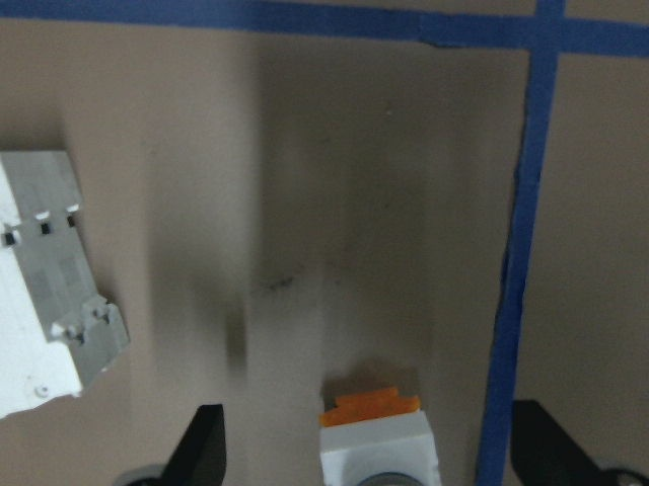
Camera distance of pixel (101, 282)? approximately 16.9 cm
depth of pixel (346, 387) approximately 17.8 cm
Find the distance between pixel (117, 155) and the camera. approximately 16.1 cm
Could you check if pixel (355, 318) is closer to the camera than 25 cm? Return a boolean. true
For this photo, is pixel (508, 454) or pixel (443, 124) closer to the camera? pixel (443, 124)
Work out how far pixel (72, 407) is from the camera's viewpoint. approximately 17.8 cm
